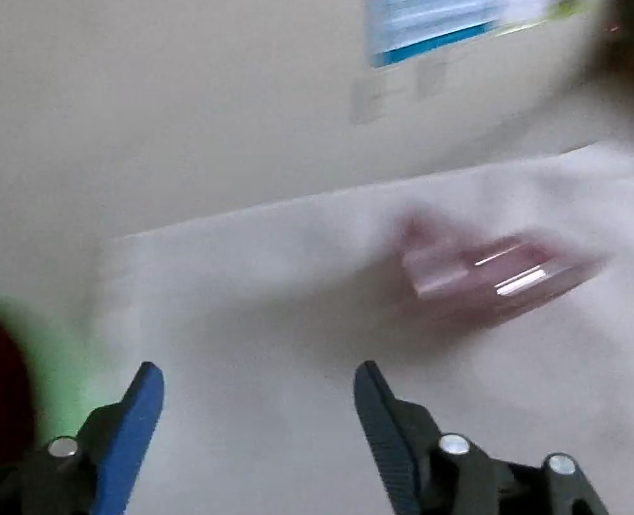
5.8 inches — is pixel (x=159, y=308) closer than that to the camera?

no

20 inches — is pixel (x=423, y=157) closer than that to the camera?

no

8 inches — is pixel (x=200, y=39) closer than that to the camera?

no

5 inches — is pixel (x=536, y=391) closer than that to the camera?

no

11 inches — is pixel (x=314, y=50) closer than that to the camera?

no

